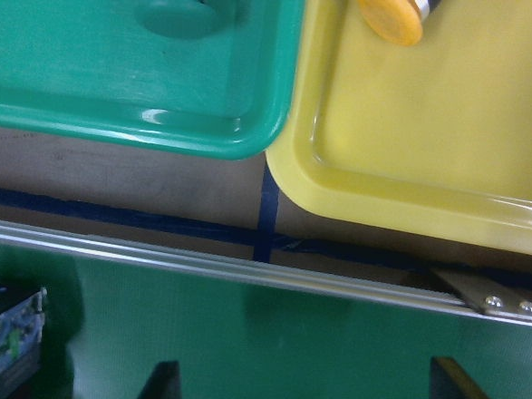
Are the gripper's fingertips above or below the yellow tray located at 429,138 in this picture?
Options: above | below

below

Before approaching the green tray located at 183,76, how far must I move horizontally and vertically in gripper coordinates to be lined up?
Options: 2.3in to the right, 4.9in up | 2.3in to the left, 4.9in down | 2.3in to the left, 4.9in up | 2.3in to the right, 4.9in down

2.3in to the left, 4.9in up

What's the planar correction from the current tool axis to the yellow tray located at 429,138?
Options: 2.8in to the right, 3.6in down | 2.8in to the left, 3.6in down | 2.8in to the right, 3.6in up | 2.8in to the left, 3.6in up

2.8in to the right, 3.6in up

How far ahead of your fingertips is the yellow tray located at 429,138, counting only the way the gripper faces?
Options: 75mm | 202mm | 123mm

75mm

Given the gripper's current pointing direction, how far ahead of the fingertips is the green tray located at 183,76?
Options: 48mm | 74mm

74mm

